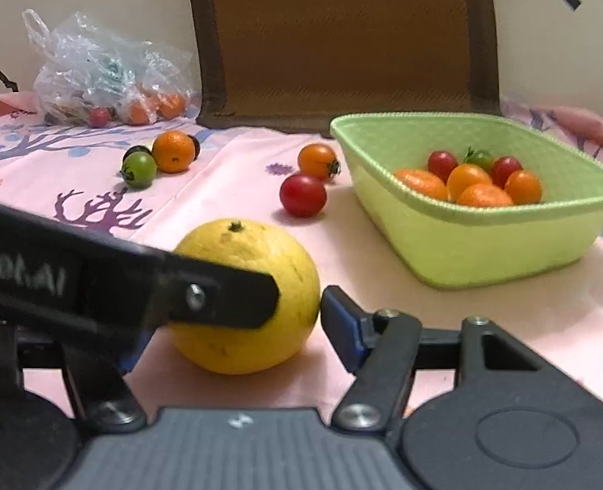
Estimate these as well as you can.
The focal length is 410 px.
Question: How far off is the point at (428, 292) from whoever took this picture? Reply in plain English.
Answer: Estimated at 0.20 m.

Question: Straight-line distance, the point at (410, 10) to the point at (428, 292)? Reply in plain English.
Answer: The distance is about 0.35 m.

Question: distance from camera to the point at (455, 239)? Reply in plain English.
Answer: Looks like 0.18 m.

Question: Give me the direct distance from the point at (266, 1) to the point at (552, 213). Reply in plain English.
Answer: About 0.42 m, straight-line.

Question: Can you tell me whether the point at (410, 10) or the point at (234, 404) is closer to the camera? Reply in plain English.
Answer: The point at (234, 404) is nearer.

